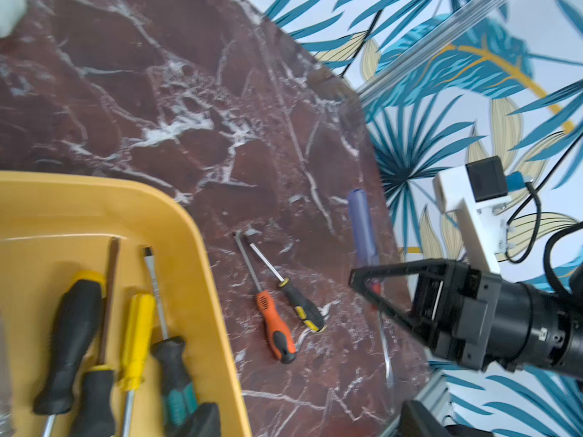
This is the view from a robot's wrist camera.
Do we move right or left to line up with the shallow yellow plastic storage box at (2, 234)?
Left.
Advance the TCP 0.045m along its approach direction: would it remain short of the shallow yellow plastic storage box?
Yes.
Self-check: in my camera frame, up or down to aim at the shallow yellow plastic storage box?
Up.
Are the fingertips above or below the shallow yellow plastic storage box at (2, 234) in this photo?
Below.
